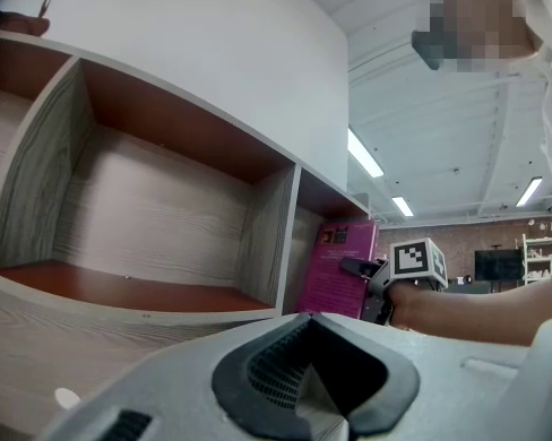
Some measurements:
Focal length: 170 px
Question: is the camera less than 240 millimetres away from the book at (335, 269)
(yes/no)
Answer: No

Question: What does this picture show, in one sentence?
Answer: It shows a hand-held gripper with a marker cube reaching toward a pinkish-purple book in a mostly empty wood-grain shelf, seen from another gripper's camera.

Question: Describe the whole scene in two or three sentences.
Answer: A shelf unit with wood-grain panels and reddish-brown surfaces stands against a white wall, and a pinkish-purple book is upright in its right-hand section. A person's arm reaches in from the right with a hand-held gripper that carries a black-and-white marker cube, close to the book. Behind is a large room with a white ceiling, bright strip lights, a brick wall and a dark screen.

